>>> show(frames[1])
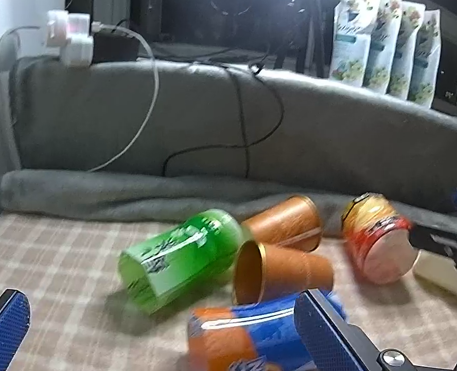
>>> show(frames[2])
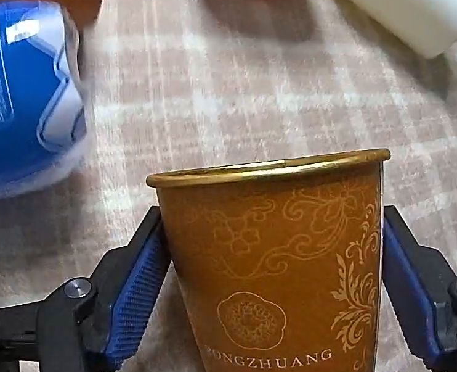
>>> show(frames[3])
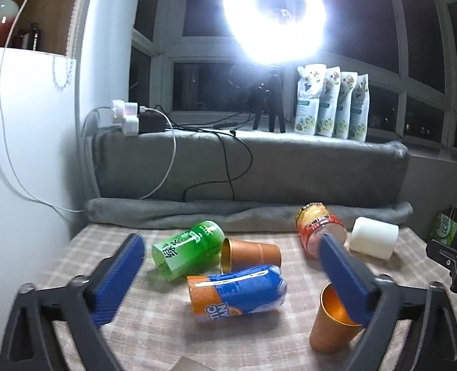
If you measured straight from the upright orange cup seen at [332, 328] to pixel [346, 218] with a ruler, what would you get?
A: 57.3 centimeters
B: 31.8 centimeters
B
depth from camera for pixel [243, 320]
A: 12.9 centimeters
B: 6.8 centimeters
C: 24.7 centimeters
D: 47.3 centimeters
C
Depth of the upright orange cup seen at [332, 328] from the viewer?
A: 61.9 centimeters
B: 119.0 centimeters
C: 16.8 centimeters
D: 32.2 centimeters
C
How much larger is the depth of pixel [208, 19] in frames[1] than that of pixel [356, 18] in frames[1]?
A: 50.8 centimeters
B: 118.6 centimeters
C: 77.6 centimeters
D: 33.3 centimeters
A
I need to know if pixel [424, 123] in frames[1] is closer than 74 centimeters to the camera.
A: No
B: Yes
B
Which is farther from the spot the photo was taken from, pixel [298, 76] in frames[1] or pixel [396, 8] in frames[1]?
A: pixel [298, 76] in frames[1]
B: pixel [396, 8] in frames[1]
B
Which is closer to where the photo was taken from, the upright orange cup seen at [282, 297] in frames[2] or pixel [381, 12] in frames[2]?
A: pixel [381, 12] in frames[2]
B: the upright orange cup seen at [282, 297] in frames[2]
B
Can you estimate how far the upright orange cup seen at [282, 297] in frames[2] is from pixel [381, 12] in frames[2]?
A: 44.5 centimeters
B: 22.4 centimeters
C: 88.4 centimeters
B
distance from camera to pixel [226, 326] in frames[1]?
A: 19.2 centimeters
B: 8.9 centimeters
A
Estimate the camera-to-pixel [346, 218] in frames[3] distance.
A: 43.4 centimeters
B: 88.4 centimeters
A
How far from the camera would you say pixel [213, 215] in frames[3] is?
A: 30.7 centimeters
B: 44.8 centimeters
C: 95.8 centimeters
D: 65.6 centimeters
B
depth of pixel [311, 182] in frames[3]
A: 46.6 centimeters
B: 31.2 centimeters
A
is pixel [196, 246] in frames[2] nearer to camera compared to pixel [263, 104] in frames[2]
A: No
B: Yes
B
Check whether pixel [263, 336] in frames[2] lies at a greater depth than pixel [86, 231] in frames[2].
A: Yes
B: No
B
